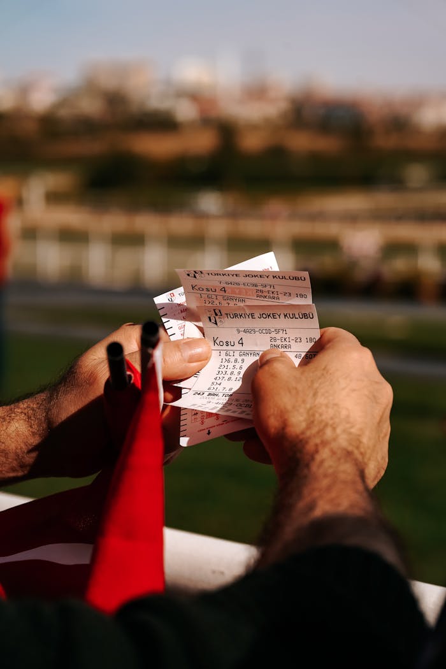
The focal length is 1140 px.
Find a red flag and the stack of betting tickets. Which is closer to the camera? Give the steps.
Red flag: pixel (134, 512), depth ≈ 59.2 cm
Stack of betting tickets: pixel (236, 337), depth ≈ 73.0 cm
Comparison: 59.2 < 73.0
Answer: red flag
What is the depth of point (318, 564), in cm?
51.3
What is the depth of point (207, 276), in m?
0.71
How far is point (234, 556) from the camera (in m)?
0.88
